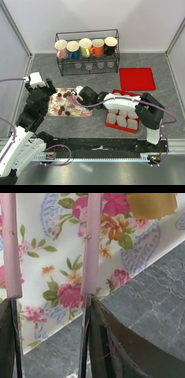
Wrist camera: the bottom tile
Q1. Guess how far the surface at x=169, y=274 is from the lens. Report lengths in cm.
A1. 20.7 cm

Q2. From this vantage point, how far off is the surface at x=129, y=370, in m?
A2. 0.073 m

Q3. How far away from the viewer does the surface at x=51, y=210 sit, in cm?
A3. 17.3 cm

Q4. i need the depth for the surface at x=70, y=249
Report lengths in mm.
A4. 183 mm

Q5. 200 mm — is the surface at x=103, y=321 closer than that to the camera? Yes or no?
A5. yes

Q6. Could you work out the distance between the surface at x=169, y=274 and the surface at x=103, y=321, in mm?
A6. 104 mm

